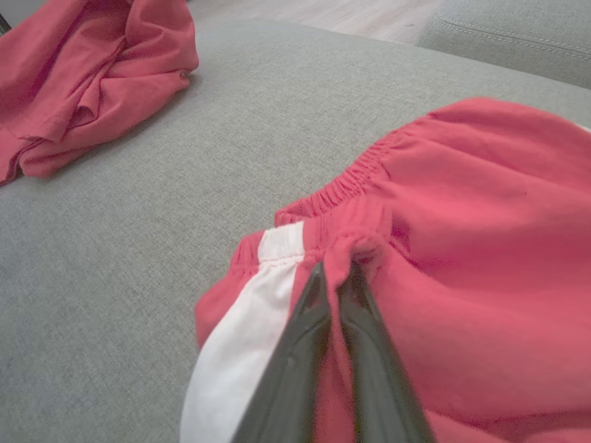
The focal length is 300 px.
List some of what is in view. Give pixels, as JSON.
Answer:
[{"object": "shorts", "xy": [523, 234]}]

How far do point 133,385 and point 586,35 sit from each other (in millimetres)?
511

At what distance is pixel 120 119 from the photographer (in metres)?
0.23

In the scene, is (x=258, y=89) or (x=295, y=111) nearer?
(x=295, y=111)

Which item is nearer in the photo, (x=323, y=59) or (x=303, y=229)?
(x=303, y=229)

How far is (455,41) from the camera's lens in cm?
39.4

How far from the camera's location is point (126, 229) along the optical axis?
0.607ft

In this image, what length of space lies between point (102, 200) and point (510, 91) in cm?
28.8

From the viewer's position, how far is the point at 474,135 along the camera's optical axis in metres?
0.13

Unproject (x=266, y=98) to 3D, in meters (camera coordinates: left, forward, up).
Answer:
(0.022, 0.251, 0.097)

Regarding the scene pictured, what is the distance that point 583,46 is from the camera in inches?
11.95

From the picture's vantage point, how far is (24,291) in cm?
18.0

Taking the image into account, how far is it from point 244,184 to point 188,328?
0.09 meters

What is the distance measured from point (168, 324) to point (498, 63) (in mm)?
451

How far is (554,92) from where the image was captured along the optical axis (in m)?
0.20

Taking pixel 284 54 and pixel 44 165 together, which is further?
pixel 284 54

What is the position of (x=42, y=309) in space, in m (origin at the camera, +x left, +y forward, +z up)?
(0.132, 0.168, -0.046)

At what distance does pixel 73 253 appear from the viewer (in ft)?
0.61
